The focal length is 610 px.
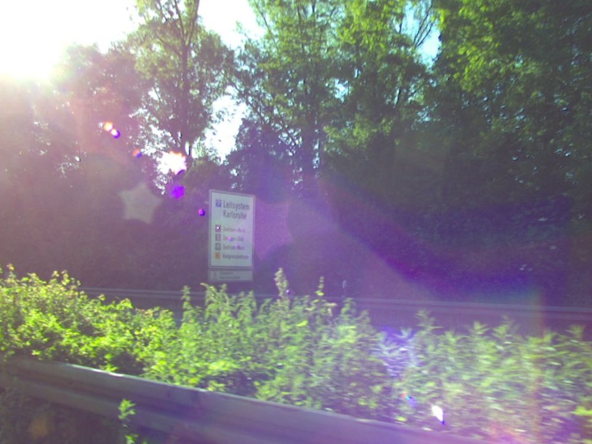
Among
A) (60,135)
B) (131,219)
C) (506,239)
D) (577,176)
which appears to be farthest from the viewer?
(60,135)

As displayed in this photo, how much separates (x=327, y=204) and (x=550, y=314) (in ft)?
35.2

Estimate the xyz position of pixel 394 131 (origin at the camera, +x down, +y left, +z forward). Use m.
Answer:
(-3.04, -3.41, 21.80)

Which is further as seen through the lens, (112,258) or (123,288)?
(112,258)

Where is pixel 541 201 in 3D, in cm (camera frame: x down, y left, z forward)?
(-58, -756, 1952)

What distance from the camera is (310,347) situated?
43.6 feet

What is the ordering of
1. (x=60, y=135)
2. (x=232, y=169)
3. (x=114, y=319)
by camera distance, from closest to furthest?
(x=114, y=319), (x=232, y=169), (x=60, y=135)

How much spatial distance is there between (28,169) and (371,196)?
127ft

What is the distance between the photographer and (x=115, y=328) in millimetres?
6326

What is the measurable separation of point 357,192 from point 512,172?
543 cm

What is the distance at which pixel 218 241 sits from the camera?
23.9 meters

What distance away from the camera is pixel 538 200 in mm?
19763

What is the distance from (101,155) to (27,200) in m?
5.88

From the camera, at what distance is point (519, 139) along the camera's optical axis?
72.9 ft

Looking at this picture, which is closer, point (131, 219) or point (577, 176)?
point (577, 176)

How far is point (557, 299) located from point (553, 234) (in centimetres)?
193

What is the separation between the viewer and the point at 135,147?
48370mm

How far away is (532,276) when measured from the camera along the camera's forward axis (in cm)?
1868

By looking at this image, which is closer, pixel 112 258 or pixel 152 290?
pixel 152 290

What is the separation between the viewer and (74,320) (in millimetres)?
5659

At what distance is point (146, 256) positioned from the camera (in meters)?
29.5

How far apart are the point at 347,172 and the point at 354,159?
0.57 metres

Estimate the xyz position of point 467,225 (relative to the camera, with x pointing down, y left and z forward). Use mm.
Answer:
(150, -5451, 19971)
